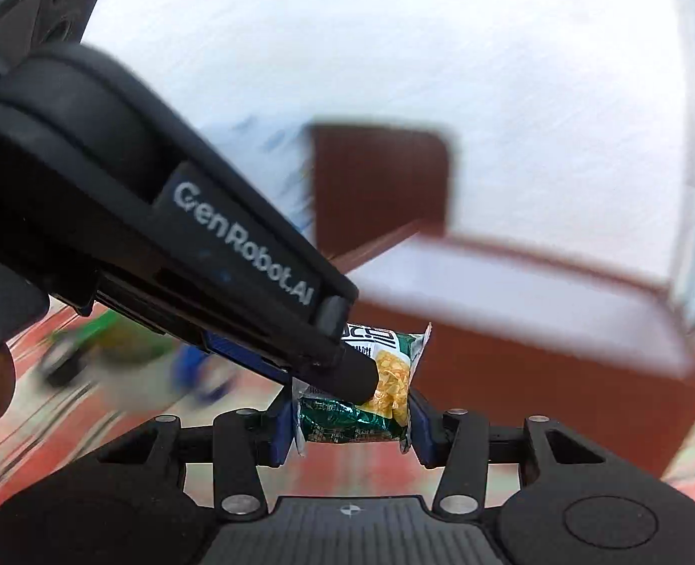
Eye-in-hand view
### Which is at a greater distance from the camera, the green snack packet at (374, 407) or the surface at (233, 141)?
surface at (233, 141)

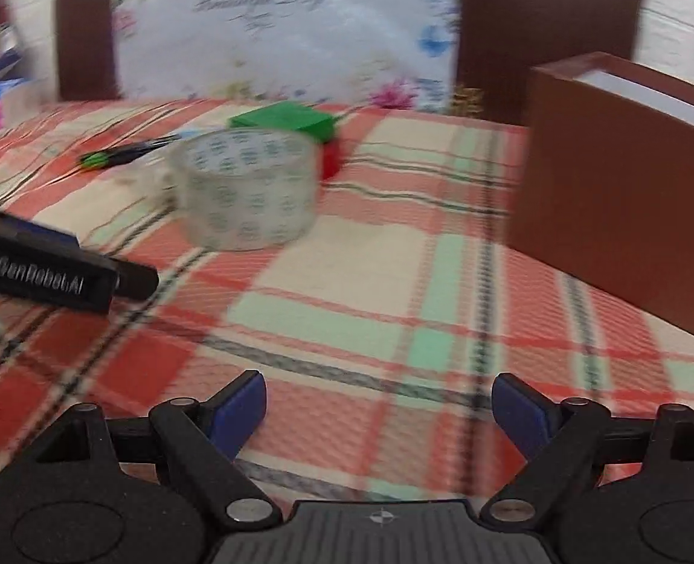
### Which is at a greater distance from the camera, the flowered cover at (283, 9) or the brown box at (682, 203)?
flowered cover

